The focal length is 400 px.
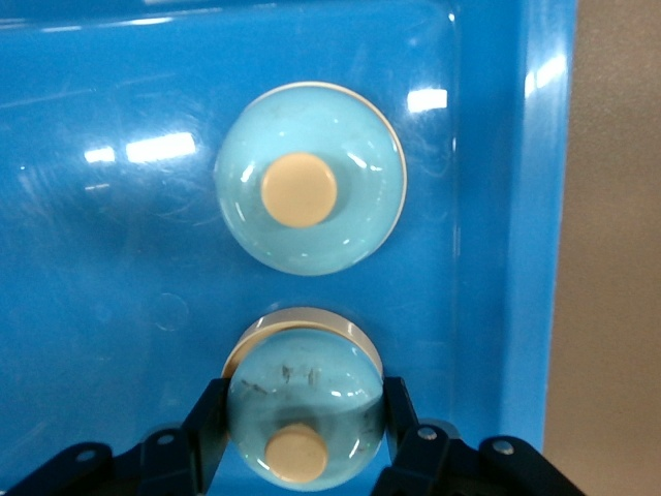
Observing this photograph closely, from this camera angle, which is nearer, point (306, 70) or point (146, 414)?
point (306, 70)

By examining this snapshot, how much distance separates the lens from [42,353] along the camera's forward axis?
0.561 ft

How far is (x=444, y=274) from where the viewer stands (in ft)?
0.493

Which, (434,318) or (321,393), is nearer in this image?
(321,393)

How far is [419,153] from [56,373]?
178 millimetres

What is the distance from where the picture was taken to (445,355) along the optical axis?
0.158 m

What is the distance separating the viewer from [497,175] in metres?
0.120

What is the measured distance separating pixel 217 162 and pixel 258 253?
0.099ft

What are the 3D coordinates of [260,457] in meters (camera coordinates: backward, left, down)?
(-0.128, 0.023, 0.067)

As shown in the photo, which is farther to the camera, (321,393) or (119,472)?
(321,393)

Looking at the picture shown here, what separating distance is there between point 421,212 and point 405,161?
19mm

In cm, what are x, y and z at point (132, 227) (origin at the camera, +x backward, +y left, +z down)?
(-15.4, 7.8, -0.8)

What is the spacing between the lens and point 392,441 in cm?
12.7

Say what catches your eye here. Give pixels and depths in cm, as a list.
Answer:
- tray [539, 207]: 11.4 cm
- light-blue bell [302, 408]: 12.5 cm

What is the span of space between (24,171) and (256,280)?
98 mm

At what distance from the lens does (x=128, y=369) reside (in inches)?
6.69

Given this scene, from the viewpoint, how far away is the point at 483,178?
126 mm

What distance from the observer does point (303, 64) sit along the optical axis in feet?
0.447
